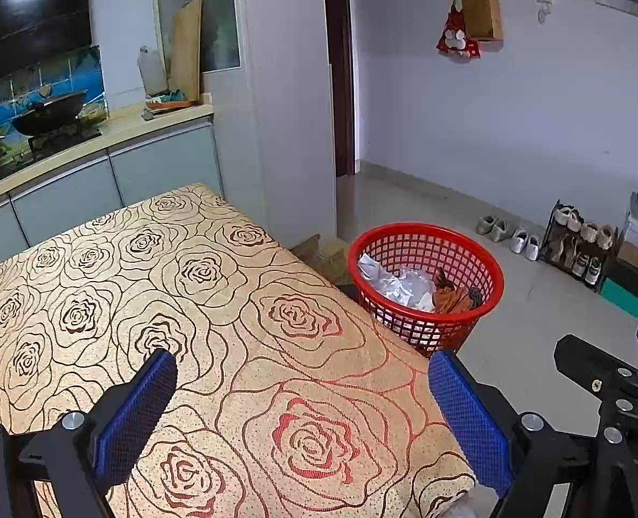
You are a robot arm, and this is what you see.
**What distance separates the surface at (196,2) from the camera?**
roughly 81.9 centimetres

**Compare the depth of the surface at (217,291) and the surface at (356,107); which is closer to the camera?**
the surface at (217,291)

**camera to the surface at (59,55) distance pls**
roughly 89.3 centimetres

